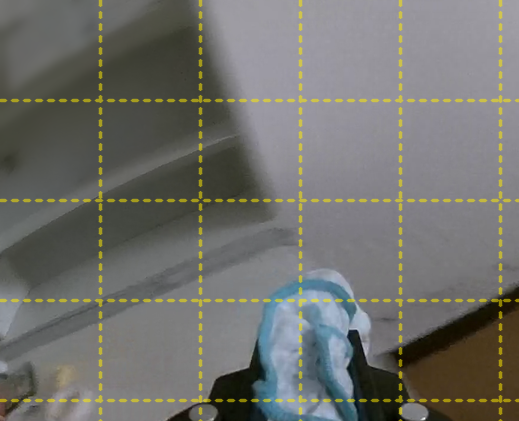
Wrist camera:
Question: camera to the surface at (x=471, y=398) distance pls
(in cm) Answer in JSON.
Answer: {"answer_cm": 70.8}

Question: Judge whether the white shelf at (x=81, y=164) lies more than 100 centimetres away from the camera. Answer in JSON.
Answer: {"answer": false}

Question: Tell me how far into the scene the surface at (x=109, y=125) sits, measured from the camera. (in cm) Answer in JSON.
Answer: {"answer_cm": 54.0}

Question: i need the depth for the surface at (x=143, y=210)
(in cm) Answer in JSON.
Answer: {"answer_cm": 59.2}

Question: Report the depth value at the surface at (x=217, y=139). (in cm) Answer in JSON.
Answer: {"answer_cm": 43.3}

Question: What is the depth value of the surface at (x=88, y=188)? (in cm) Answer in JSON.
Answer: {"answer_cm": 50.7}

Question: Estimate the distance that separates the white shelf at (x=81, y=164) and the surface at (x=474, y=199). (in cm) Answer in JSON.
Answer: {"answer_cm": 81.2}

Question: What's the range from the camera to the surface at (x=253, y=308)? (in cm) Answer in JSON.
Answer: {"answer_cm": 32.0}

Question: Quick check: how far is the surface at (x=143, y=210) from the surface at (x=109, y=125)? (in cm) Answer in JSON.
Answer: {"answer_cm": 15.1}

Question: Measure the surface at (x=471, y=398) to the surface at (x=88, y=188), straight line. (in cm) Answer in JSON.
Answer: {"answer_cm": 94.5}

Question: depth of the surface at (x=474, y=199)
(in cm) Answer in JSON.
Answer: {"answer_cm": 74.6}

